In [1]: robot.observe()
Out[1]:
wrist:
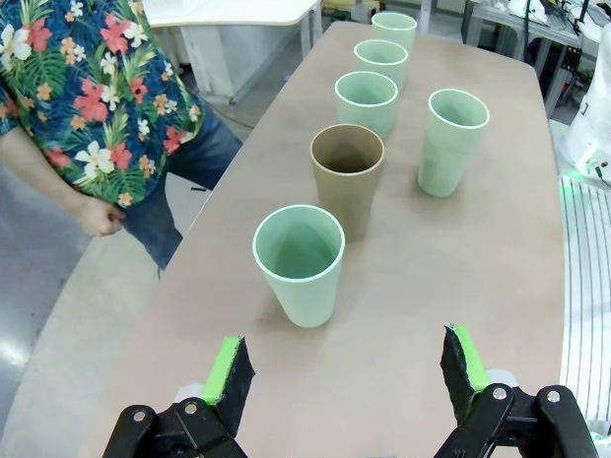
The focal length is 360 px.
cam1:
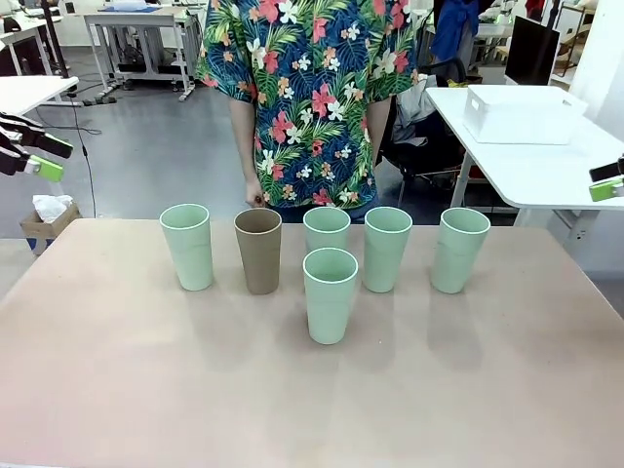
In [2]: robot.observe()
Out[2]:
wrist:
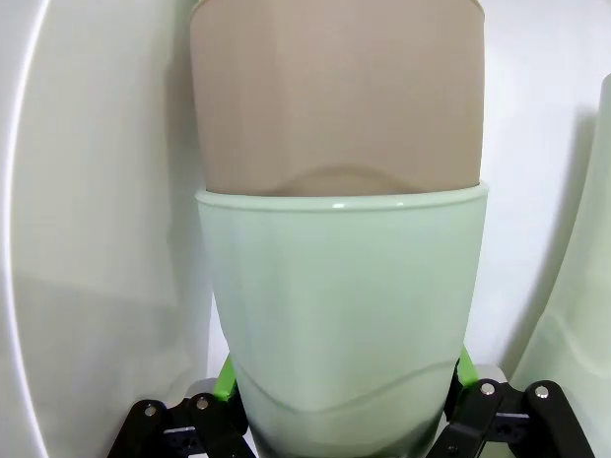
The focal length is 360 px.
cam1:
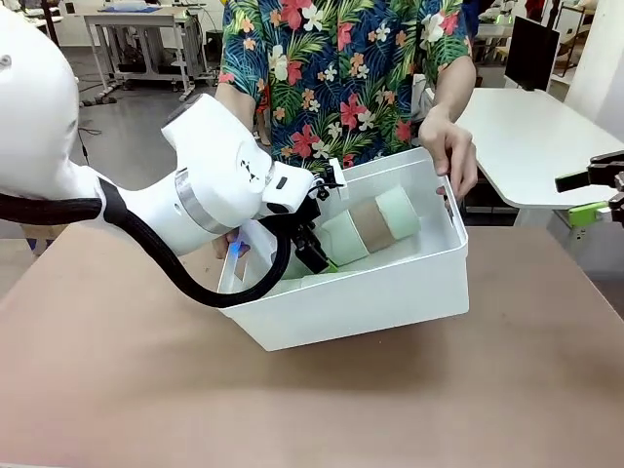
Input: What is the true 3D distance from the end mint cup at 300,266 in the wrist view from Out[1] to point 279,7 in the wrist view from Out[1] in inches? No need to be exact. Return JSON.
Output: {"estimate_in": 41}
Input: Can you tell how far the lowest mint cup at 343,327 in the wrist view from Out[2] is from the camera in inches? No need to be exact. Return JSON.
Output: {"estimate_in": 3}
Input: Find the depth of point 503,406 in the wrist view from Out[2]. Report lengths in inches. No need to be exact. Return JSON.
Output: {"estimate_in": 3}
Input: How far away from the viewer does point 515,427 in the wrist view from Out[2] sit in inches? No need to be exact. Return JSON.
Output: {"estimate_in": 3}
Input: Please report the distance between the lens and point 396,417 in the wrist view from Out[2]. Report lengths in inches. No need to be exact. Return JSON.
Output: {"estimate_in": 3}
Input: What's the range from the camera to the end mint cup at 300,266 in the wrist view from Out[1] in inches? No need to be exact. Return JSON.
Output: {"estimate_in": 18}
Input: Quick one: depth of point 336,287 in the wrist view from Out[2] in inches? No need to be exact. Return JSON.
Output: {"estimate_in": 3}
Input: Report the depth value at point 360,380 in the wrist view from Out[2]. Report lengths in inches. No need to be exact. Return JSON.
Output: {"estimate_in": 3}
